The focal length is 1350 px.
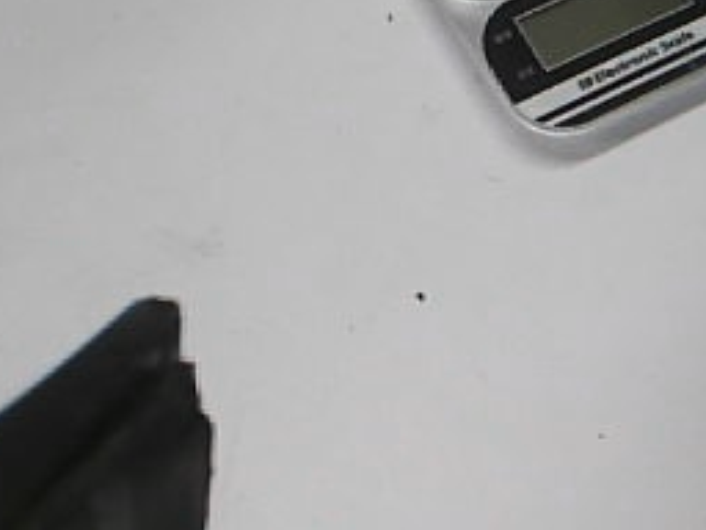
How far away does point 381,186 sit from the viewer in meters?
0.41

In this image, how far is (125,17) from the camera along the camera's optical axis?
1.443ft

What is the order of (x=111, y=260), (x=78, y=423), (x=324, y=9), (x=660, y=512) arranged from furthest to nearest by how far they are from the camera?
(x=324, y=9)
(x=111, y=260)
(x=660, y=512)
(x=78, y=423)

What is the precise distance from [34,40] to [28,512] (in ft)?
1.22

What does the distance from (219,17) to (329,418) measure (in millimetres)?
137

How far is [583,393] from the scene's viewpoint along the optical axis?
1.270 feet

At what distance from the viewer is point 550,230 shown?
15.96 inches

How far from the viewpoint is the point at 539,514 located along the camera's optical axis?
1.231 ft

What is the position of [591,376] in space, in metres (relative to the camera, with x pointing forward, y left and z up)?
(0.389, -0.068, -0.032)

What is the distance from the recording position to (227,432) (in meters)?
0.39

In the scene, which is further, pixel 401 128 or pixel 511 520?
pixel 401 128

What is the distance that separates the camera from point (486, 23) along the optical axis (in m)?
0.41

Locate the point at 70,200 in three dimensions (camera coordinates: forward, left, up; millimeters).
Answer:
(416, 84, 20)

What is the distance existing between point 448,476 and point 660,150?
120 mm

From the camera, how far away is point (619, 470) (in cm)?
37.8

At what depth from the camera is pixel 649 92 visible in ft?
1.32

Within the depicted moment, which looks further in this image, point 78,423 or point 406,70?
point 406,70

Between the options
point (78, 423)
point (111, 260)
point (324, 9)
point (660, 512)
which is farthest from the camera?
point (324, 9)

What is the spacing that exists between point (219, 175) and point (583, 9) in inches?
4.83

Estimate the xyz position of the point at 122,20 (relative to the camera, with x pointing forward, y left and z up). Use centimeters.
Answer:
(43.9, 7.4, 7.9)

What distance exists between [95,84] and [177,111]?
0.03 m

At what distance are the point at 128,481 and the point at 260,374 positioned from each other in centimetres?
29.1

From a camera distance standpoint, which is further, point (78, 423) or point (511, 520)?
point (511, 520)
